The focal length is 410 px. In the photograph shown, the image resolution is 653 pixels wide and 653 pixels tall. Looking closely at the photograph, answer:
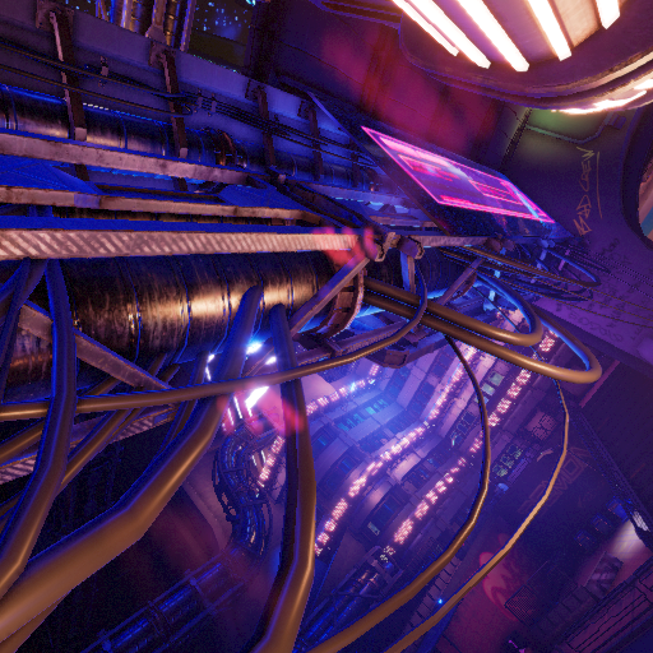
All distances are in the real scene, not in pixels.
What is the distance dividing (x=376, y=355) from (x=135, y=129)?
232 inches

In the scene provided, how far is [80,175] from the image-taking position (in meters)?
5.16

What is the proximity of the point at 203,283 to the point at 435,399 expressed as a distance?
40420mm

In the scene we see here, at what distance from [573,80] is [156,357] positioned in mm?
3494

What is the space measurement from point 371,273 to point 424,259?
78.6 inches

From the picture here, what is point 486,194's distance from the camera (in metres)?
12.3

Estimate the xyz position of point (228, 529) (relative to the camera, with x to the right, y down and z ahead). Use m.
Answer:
(-8.47, 17.43, 35.18)

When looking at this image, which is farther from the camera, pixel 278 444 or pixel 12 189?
pixel 278 444

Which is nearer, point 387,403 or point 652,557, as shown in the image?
point 652,557

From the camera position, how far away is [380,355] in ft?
28.0

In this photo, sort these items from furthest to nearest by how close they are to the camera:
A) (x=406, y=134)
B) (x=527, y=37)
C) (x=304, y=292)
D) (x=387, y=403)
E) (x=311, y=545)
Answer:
1. (x=387, y=403)
2. (x=406, y=134)
3. (x=304, y=292)
4. (x=311, y=545)
5. (x=527, y=37)

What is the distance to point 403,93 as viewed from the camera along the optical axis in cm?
1199

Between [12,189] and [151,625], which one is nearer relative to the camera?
[12,189]

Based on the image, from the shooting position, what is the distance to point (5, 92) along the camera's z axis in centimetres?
457

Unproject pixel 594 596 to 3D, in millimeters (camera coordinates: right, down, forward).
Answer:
(14805, 14913, 23729)

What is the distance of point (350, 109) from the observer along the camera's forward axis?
9521 millimetres

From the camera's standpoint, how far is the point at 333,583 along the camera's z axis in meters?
29.3

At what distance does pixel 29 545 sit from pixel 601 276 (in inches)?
967

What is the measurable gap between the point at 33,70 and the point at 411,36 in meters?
5.80

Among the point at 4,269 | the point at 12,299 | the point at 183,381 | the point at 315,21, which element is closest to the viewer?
the point at 12,299

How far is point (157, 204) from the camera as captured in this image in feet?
12.7

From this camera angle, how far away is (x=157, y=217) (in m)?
4.79

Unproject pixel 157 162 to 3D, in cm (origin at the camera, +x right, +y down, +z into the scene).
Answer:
(-207, -200, 483)
